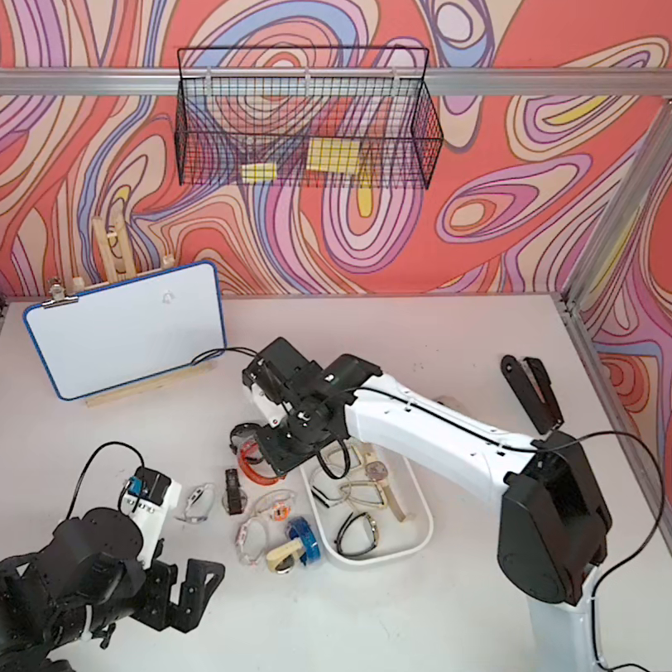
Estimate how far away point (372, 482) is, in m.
0.945
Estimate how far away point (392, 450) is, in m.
0.616
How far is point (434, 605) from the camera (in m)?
0.855
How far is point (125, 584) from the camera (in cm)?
57.2
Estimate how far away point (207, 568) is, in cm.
61.3
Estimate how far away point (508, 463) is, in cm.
52.4
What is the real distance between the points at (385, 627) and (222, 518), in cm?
27.9
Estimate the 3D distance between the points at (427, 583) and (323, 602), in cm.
15.3
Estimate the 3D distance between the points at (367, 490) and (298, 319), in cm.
44.0
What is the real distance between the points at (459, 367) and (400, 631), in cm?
49.1
